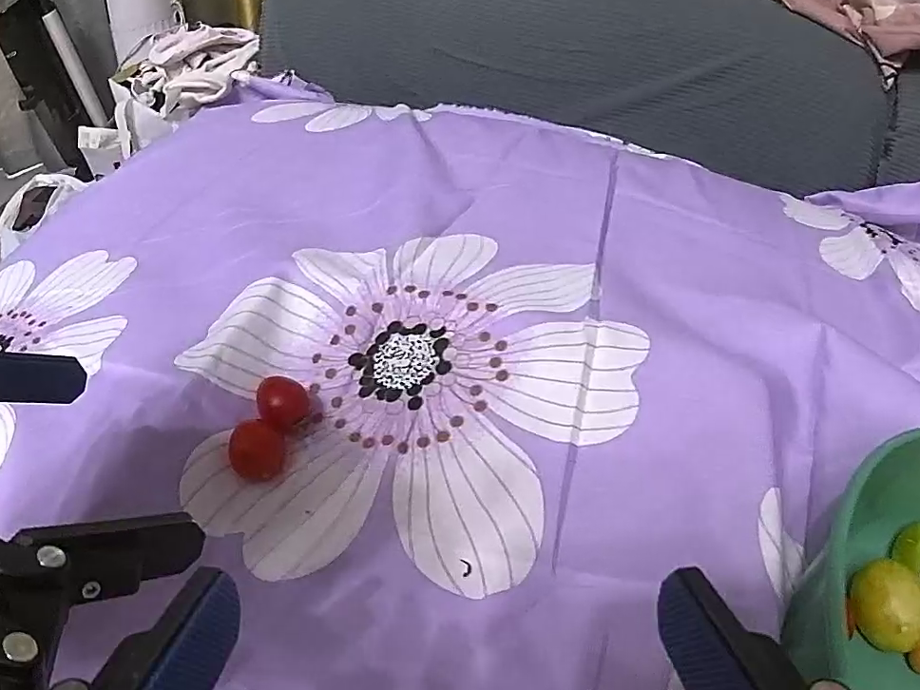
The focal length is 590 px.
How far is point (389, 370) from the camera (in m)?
0.298
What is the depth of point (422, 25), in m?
0.561
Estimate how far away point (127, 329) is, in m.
0.323
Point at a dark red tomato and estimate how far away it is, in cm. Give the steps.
Pixel: (254, 450)
Opposite edges: (257, 419), (257, 481)
Size in the image = 481 - 419 = 62 px
Physical size ≈ 2.9 cm
Depth = focal length · physical size / size in the image = 590 · 2.9 / 62 = 27.6 cm
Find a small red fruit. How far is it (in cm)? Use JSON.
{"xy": [280, 398], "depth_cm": 27.2}
